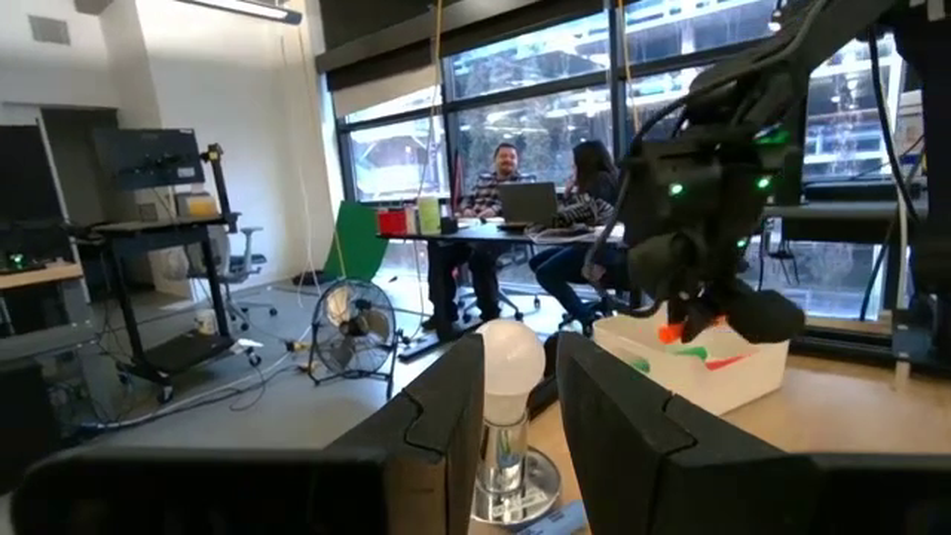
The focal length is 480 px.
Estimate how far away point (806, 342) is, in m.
0.61
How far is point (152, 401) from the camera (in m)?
2.65
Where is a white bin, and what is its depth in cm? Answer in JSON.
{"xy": [721, 370], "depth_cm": 46.7}
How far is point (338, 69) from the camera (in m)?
4.71
